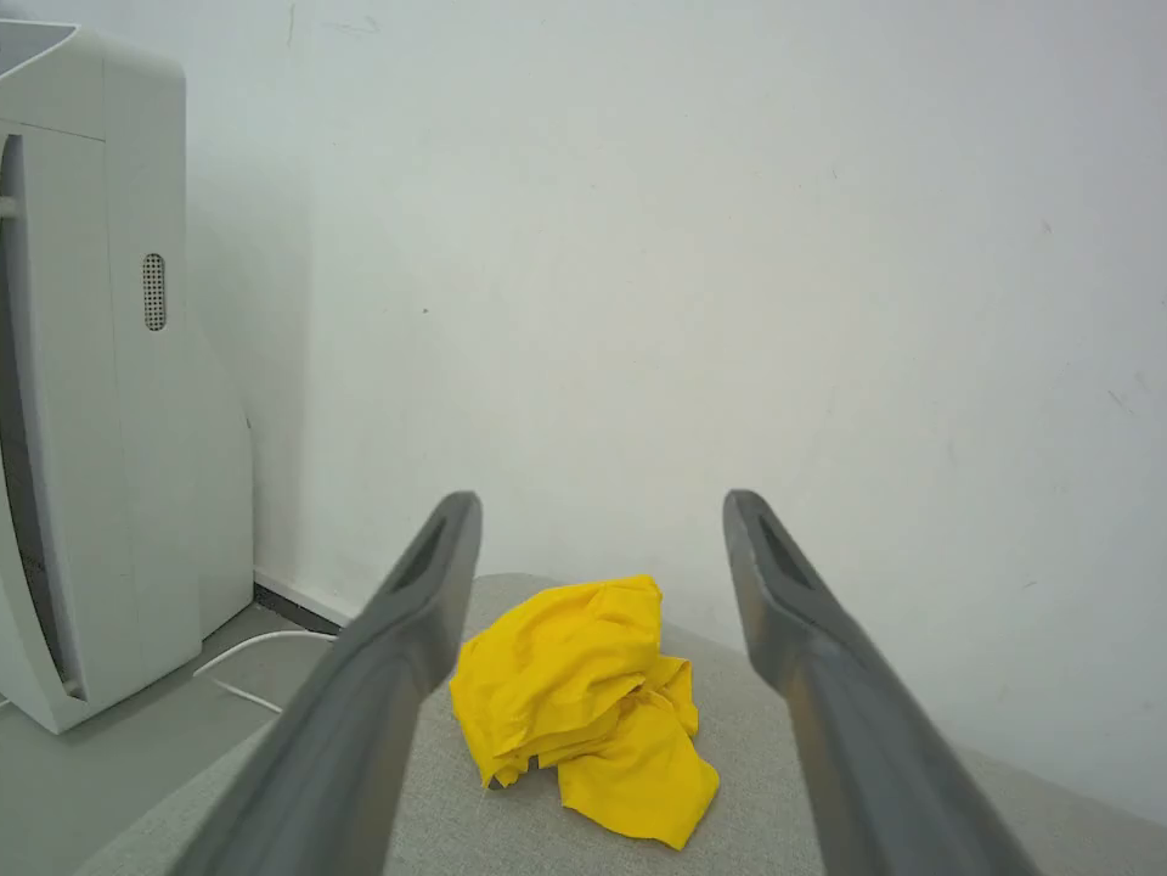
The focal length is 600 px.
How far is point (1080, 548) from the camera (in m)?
0.564
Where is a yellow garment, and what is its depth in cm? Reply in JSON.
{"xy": [569, 691], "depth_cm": 35.7}
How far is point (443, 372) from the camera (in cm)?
80.0
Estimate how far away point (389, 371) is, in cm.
83.2
